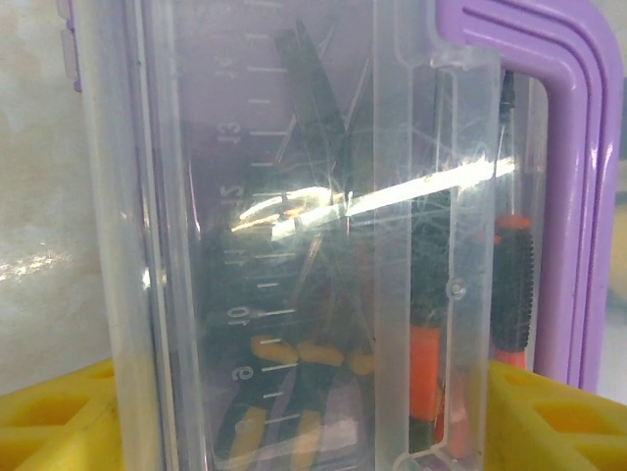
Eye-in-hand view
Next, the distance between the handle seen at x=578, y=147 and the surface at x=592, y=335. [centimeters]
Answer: 4.9
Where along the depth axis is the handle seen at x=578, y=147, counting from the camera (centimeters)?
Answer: 9.4
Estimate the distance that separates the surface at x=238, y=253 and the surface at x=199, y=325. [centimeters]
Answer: 1.5
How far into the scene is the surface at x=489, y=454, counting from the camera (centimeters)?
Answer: 8.0
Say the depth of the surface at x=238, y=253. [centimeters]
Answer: 7.5
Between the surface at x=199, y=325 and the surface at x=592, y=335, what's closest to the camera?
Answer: surface at x=199, y=325
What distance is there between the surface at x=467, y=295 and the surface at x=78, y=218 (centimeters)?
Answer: 15.4
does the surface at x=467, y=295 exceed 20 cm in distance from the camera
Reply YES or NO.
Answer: NO
